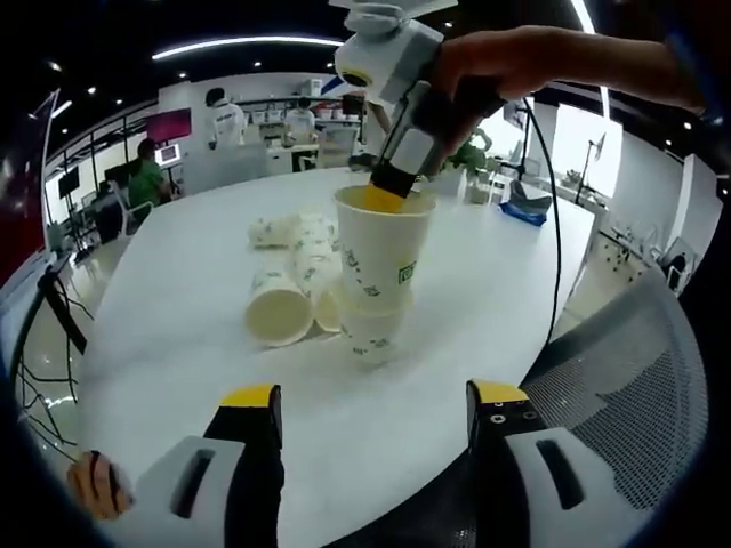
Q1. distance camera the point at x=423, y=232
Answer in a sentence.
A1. The camera's distance to the point at x=423, y=232 comes out to 16.0 centimetres.

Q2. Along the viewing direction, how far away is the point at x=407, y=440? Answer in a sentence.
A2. From the viewpoint of this photo, the point at x=407, y=440 is 17.1 centimetres away.

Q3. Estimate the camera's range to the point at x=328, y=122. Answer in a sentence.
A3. Looking through the camera, the point at x=328, y=122 is about 466.2 centimetres away.

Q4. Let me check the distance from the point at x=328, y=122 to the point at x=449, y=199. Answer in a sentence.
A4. The Euclidean distance from the point at x=328, y=122 to the point at x=449, y=199 measures 514.6 centimetres.

